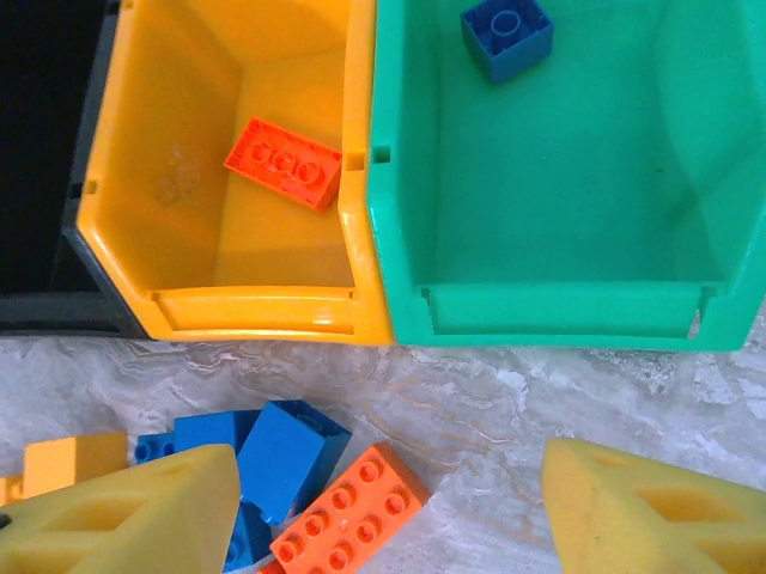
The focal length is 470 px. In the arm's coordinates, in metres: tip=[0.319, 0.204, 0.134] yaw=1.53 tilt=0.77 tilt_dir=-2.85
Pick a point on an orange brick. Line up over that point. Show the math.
Orange brick: pixel (376, 496)
Where the gripper would land: (471, 438)
Error right in the image ≈ -0.037 m
Error up in the image ≈ -0.022 m
Image right, in the arm's axes = (cos(yaw), sin(yaw)) = (cos(1.53), sin(1.53)) = (0.041, 0.999)
Image up, in the arm's axes = (-sin(yaw), cos(yaw)) = (-0.999, 0.041)
Move = error right · image right + error up · image up = -0.037 · (0.041, 0.999) + (-0.022) · (-0.999, 0.041) = (0.020, -0.038) m
New position = tip + move = (0.319, 0.204) + (0.020, -0.038) = (0.339, 0.166) m
Length of the move = √(0.020² + (-0.038)²) = 0.043 m
Lined up already (within 0.02 m)? 0.043 ≥ 0.02, so no
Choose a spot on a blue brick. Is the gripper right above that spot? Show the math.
Blue brick: pixel (293, 447)
Where the gripper would land: (471, 438)
Error right in the image ≈ -0.068 m
Error up in the image ≈ -0.002 m
Image right, in the arm's axes = (cos(yaw), sin(yaw)) = (cos(1.53), sin(1.53)) = (0.041, 0.999)
Image up, in the arm's axes = (-sin(yaw), cos(yaw)) = (-0.999, 0.041)
Move = error right · image right + error up · image up = -0.068 · (0.041, 0.999) + (-0.002) · (-0.999, 0.041) = (-0.001, -0.068) m
New position = tip + move = (0.319, 0.204) + (-0.001, -0.068) = (0.318, 0.136) m
Length of the move = √((-0.001)² + (-0.068)²) = 0.068 m
Lined up (within 0.02 m)? 0.068 ≥ 0.02, so no
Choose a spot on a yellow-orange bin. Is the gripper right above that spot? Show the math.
Yellow-orange bin: pixel (208, 254)
Where the gripper would land: (471, 438)
Error right in the image ≈ -0.128 m
Error up in the image ≈ 0.095 m
Image right, in the arm's axes = (cos(yaw), sin(yaw)) = (cos(1.53), sin(1.53)) = (0.041, 0.999)
Image up, in the arm's axes = (-sin(yaw), cos(yaw)) = (-0.999, 0.041)
Move = error right · image right + error up · image up = -0.128 · (0.041, 0.999) + 0.095 · (-0.999, 0.041) = (-0.100, -0.124) m
New position = tip + move = (0.319, 0.204) + (-0.100, -0.124) = (0.219, 0.080) m
Length of the move = √((-0.100)² + (-0.124)²) = 0.159 m
Lined up (within 0.02 m)? 0.159 ≥ 0.02, so no
